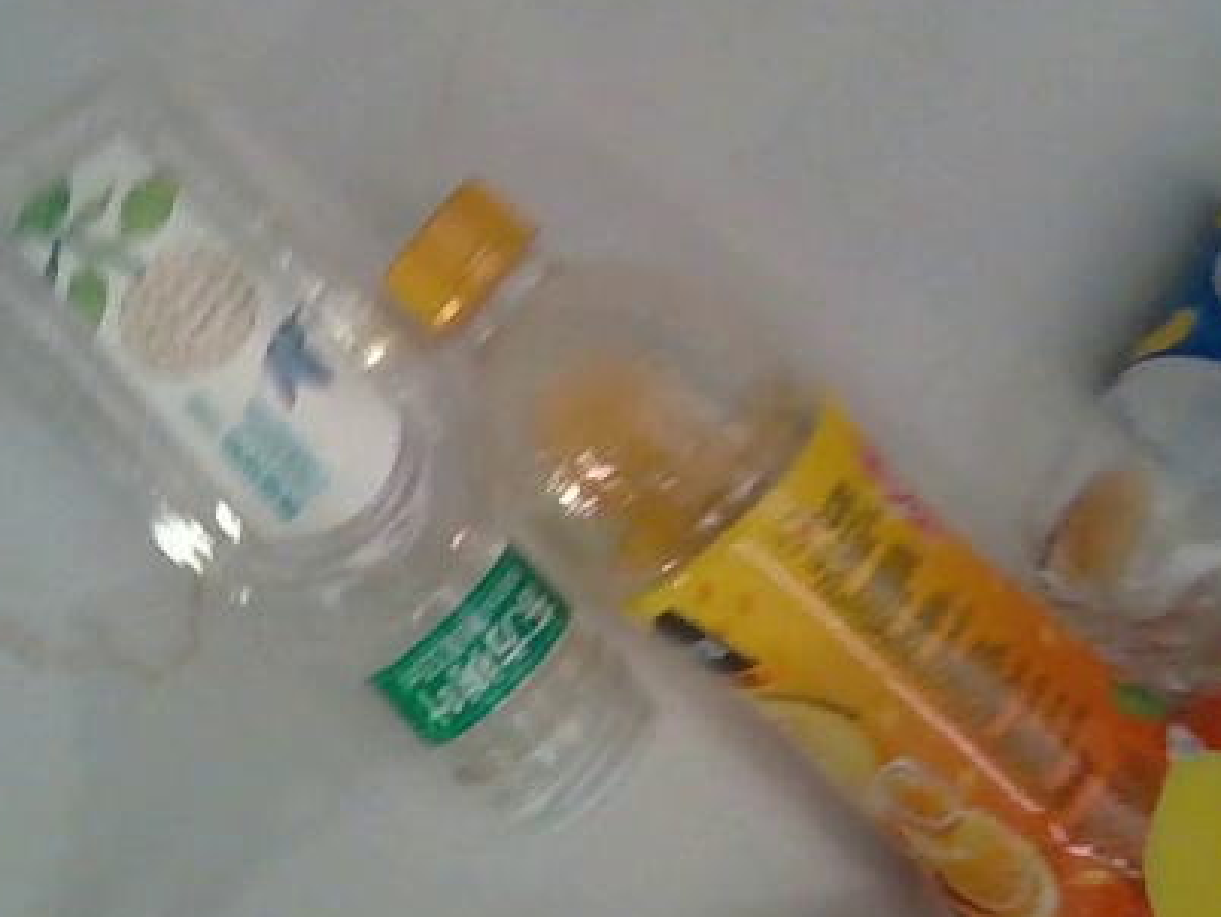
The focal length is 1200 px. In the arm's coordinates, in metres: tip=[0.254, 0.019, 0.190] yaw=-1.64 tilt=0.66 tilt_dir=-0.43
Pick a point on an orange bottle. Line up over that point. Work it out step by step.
Orange bottle: pixel (870, 651)
Spot straight below the gripper: (362, 676)
Error right in the image: about 0.094 m
Error up in the image: about 0.004 m
Image right, in the arm's axes = (cos(yaw), sin(yaw)) = (cos(-1.64), sin(-1.64)) = (-0.069, -0.998)
Image up, in the arm's axes = (-sin(yaw), cos(yaw)) = (0.998, -0.069)
Move = error right * image right + error up * image up = 0.094 * (-0.069, -0.998) + 0.004 * (0.998, -0.069) = (-0.002, -0.094) m
New position = tip + move = (0.254, 0.019) + (-0.002, -0.094) = (0.252, -0.075) m
Length of the move = sqrt((-0.002)^2 + (-0.094)^2) = 0.094 m
Lined up already (within 0.02 m)? 0.094 >= 0.02, so no
